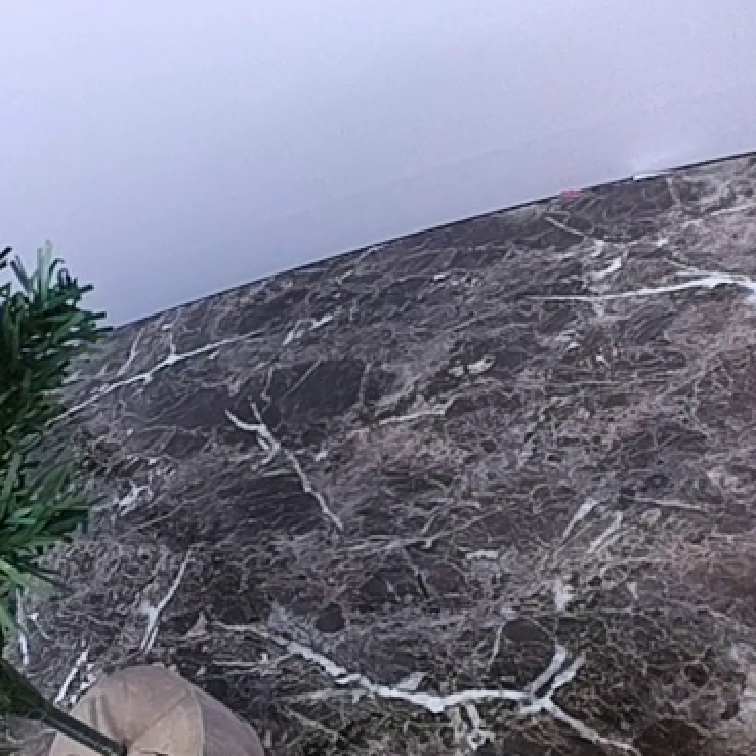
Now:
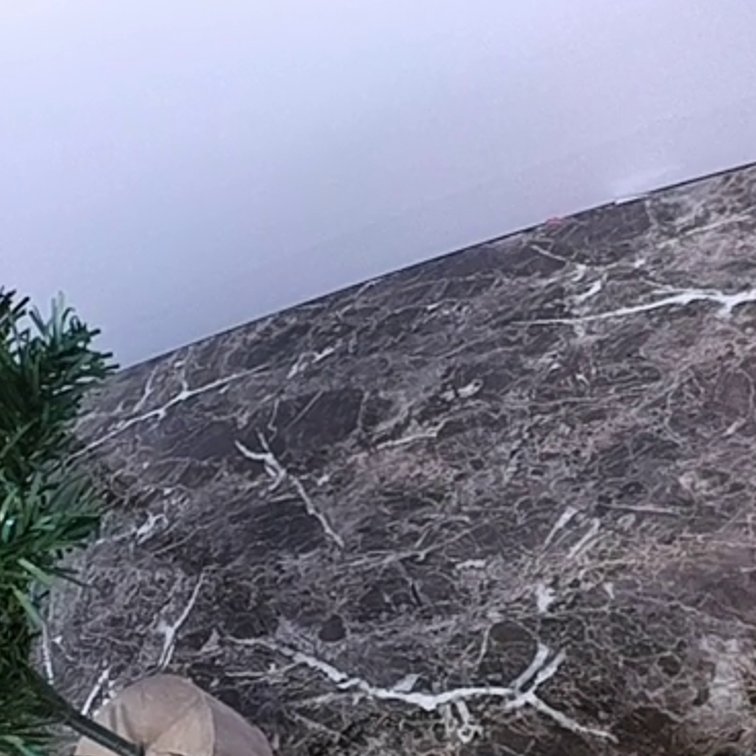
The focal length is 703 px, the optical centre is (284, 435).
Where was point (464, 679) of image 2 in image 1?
[474, 680]
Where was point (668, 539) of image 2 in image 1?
[696, 538]
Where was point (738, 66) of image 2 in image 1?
out of view
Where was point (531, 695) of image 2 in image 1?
[548, 701]
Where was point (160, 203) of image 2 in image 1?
[154, 158]
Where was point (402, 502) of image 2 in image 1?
[407, 484]
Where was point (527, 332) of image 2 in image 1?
[542, 308]
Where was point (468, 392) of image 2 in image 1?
[478, 368]
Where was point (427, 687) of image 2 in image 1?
[433, 687]
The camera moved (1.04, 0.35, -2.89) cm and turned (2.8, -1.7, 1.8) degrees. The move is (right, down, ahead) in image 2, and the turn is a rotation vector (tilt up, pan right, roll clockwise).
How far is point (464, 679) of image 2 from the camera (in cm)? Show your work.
In image 1: (474, 680)
Lens distortion: too large to triangulate
Depth: about 29.6 cm
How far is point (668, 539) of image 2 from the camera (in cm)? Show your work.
In image 1: (696, 538)
Lens distortion: too large to triangulate
Depth: about 27.8 cm
